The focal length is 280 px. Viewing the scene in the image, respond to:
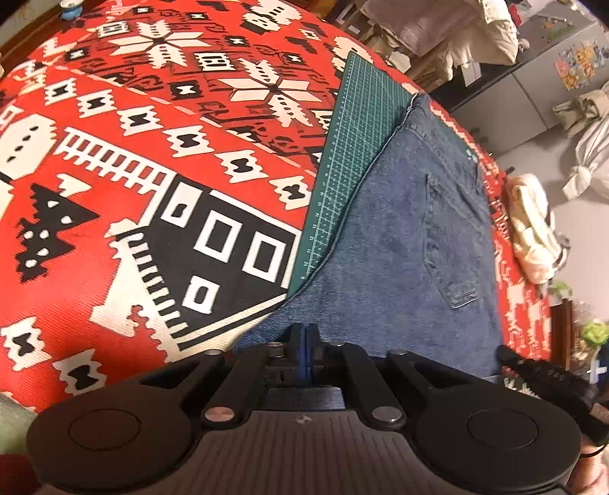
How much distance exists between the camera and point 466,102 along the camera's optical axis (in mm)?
1310

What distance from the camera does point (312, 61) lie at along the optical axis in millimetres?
270

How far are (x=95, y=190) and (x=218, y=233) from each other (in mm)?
88

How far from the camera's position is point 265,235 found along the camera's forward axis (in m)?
0.189

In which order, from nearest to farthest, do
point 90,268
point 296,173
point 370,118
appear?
point 90,268
point 296,173
point 370,118

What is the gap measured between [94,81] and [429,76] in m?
1.833

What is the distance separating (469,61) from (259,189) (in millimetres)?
1127

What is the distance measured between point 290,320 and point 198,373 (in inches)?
3.48

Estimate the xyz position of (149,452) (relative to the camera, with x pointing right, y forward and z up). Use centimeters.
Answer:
(-3.2, 4.2, -3.8)

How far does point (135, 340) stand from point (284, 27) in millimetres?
384

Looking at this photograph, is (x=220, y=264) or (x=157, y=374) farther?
(x=220, y=264)

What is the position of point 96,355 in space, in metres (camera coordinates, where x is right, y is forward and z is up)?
(-0.115, 0.120, -0.049)

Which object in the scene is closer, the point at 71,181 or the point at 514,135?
the point at 71,181

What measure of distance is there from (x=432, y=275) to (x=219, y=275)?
0.187m

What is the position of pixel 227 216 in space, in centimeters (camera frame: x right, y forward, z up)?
(-5.0, 17.9, 3.2)

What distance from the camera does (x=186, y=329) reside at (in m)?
0.150

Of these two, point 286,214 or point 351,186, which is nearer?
point 286,214

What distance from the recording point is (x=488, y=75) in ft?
3.688

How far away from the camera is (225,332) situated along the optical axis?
16.1cm

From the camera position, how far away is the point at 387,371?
9.3cm

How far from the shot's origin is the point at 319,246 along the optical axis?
0.674 ft

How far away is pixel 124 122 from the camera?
0.155 meters

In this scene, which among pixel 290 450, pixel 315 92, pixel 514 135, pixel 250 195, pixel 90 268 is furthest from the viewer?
pixel 514 135
